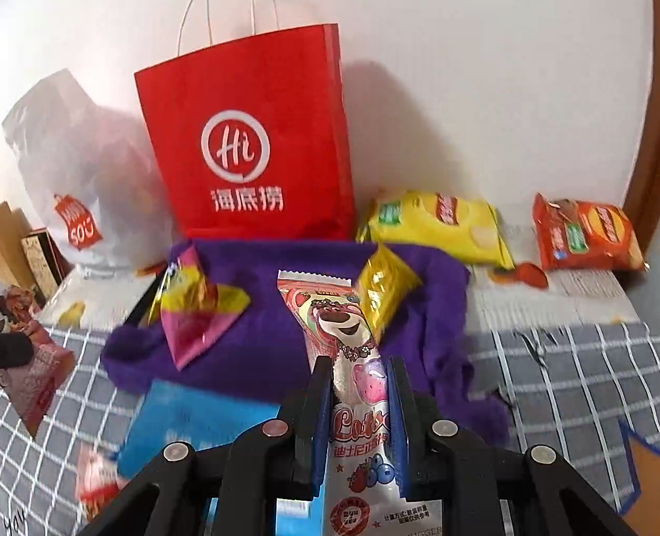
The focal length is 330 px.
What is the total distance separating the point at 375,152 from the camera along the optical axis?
0.421m

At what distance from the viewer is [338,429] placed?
0.311ft

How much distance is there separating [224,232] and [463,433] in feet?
1.245

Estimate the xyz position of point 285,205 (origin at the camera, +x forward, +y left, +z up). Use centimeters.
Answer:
(35.7, 5.1, 7.0)

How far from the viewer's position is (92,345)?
12.22 inches

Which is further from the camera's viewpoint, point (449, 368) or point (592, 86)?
point (592, 86)

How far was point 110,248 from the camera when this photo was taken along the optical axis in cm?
38.7

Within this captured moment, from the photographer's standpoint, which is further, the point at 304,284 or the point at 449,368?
the point at 449,368

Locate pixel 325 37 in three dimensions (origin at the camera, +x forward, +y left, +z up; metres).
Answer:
(0.230, 0.009, 0.200)

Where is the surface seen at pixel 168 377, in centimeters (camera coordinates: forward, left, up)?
(27.6, 15.9, -10.3)

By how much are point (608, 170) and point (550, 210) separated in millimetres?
152

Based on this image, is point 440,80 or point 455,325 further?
point 440,80

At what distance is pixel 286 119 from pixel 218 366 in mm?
244

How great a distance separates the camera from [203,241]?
0.401 meters

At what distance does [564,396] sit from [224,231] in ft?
1.372

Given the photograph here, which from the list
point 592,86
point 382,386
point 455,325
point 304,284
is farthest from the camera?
point 592,86

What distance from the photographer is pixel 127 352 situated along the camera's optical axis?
282 millimetres

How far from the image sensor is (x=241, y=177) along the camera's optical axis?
0.345 meters

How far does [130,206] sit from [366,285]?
12.93 inches

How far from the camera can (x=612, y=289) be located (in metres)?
0.310

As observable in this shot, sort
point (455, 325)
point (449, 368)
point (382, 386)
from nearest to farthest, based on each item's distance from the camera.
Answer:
point (382, 386) → point (449, 368) → point (455, 325)

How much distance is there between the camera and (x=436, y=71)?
34.0 centimetres

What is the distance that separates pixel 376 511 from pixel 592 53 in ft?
1.754
